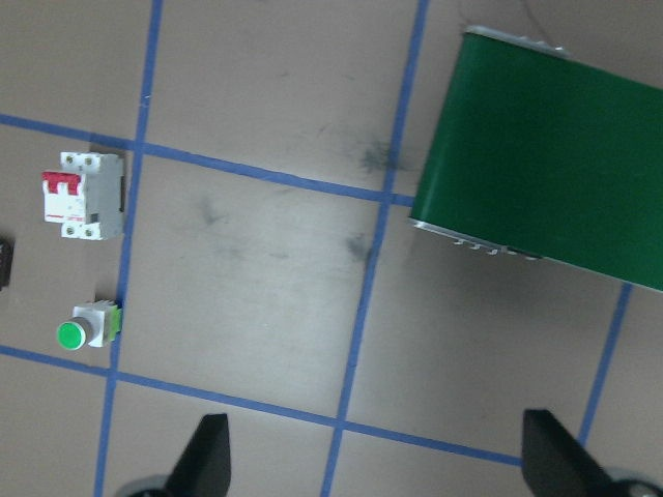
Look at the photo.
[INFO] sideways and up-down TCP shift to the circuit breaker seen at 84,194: Left by 22.8 cm and up by 7.9 cm
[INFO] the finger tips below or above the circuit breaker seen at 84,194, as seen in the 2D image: Below
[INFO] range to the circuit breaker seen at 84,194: 41.2 cm
